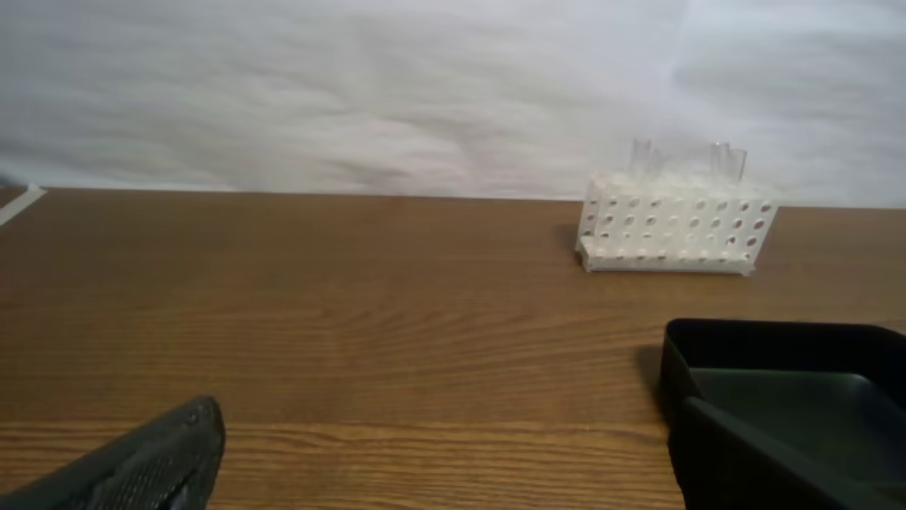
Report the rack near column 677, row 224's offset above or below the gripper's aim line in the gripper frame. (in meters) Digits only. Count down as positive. 0.101
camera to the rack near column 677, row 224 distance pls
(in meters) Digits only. 0.455
